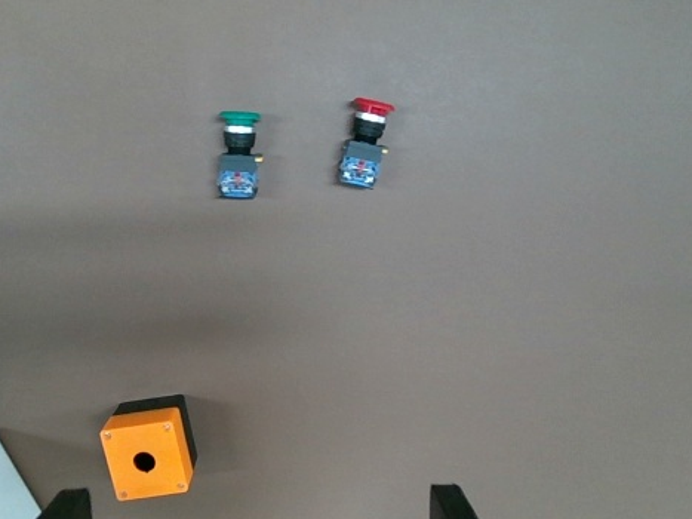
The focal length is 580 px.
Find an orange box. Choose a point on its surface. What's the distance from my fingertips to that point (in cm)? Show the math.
Where the fingertips would meet: pixel (262, 495), depth ≈ 16.4 cm
Orange box: pixel (145, 439), depth ≈ 56.1 cm
Forward = object depth − fingertip depth = 56.1 − 16.4 = 39.7 cm
Right of the fingertips ≈ -14.0 cm
Down from the fingertips ≈ 9.0 cm
Straight-line distance = √(forward² + right² + down²) = √(39.7² + (-14.0)² + 9.0²) = 43.0 cm
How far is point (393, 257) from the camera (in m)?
0.58
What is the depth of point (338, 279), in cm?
58.3
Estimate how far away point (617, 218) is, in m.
0.57
